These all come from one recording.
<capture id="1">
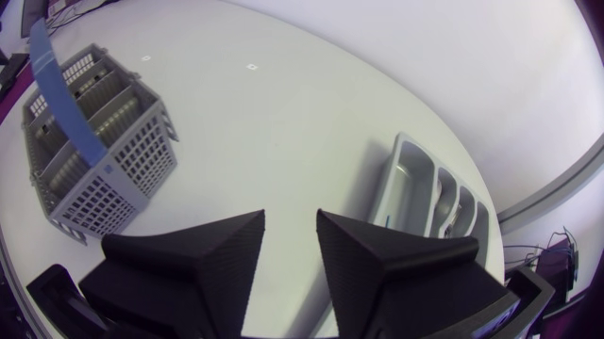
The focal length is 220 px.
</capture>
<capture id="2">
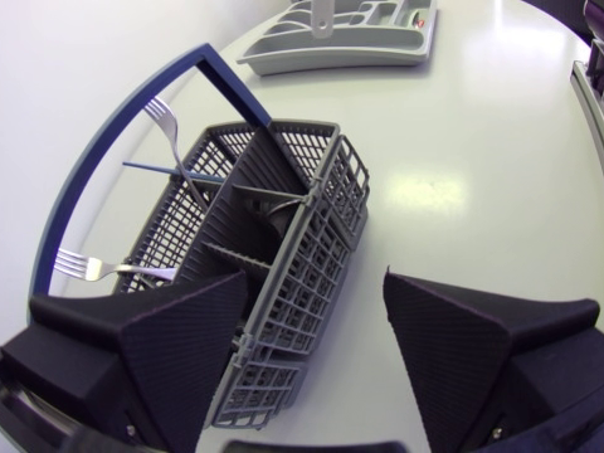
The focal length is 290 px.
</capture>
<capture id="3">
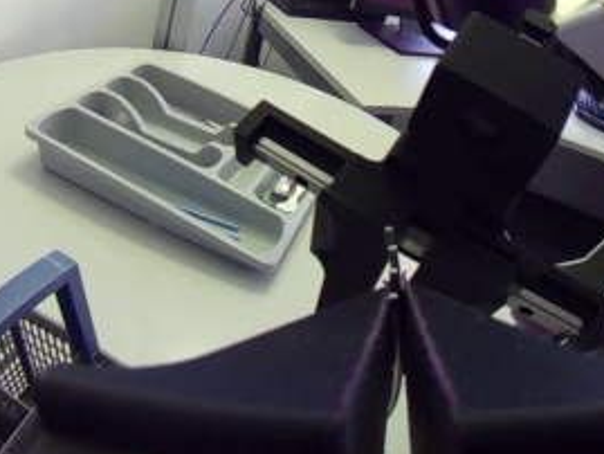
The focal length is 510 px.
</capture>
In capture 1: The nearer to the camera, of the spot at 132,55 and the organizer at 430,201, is the organizer at 430,201.
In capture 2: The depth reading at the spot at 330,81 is 0.442 metres.
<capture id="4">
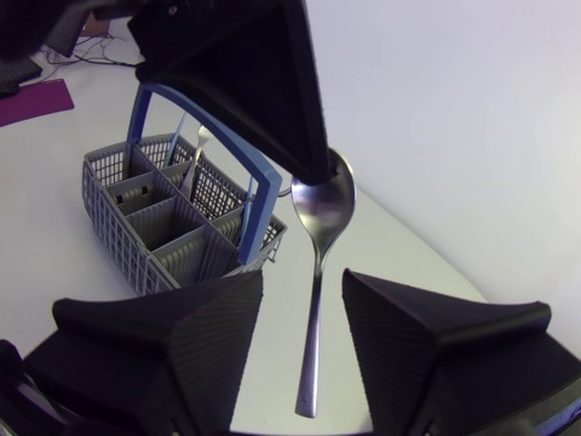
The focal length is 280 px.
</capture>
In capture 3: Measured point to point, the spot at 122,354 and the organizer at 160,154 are 0.262 metres apart.
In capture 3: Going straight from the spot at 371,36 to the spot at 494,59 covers 1.363 metres.
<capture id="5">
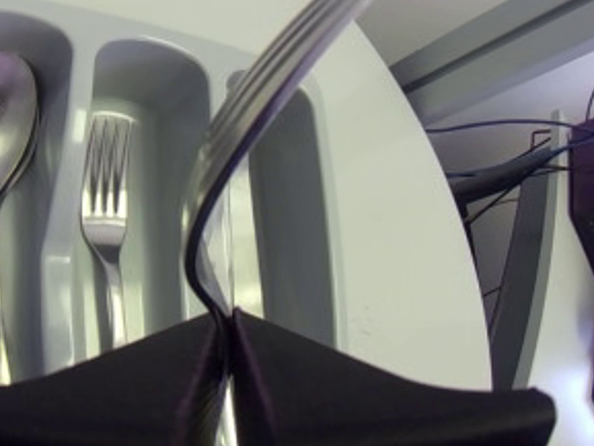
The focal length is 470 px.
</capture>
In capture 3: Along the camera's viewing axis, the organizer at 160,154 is 0.609 metres out.
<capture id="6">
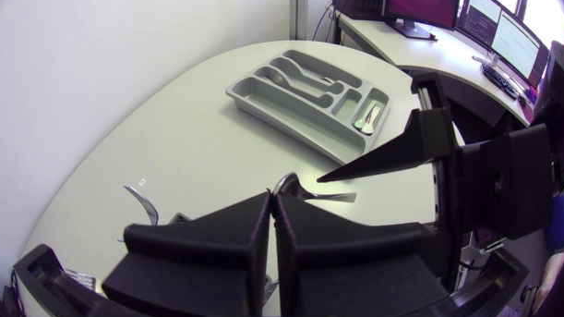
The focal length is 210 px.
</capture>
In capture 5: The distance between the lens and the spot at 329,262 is 0.234 metres.
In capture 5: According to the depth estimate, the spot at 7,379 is 0.163 metres from the camera.
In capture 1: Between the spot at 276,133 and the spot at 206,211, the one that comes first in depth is the spot at 206,211.
